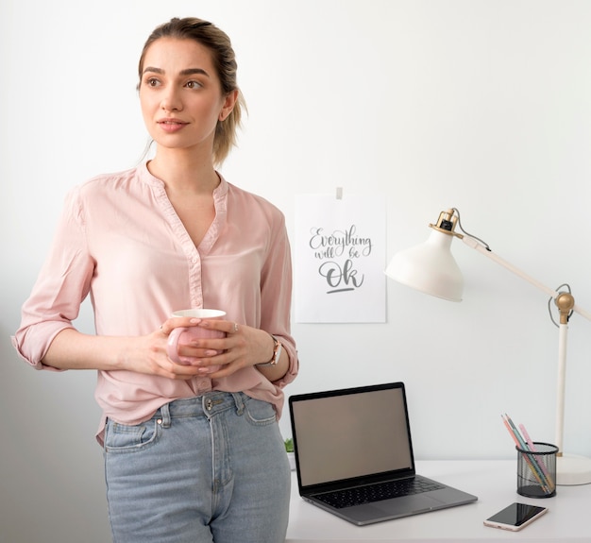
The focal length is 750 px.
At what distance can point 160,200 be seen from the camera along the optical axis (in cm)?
107

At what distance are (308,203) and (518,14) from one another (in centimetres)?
64

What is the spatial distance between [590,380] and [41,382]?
128 centimetres

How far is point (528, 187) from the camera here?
1.74m

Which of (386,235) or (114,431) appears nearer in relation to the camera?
(114,431)

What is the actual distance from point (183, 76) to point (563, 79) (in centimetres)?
102

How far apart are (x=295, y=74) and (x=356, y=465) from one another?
0.88 meters

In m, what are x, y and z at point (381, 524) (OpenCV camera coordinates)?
(0.16, 0.46, 1.35)

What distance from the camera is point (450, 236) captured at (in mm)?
1607

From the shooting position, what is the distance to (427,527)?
4.35 ft

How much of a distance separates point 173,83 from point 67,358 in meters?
0.41

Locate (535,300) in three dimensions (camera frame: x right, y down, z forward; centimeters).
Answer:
(56, 7, 175)

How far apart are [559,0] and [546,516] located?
112cm

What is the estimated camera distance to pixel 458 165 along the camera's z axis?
1735 millimetres

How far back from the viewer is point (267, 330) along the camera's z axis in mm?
1188

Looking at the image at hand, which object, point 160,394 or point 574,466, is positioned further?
point 574,466

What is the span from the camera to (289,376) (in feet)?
3.83

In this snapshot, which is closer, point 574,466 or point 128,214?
point 128,214

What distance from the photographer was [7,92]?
1.68m

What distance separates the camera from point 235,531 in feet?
3.42

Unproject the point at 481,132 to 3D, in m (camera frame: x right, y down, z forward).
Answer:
(0.43, -0.32, 1.73)
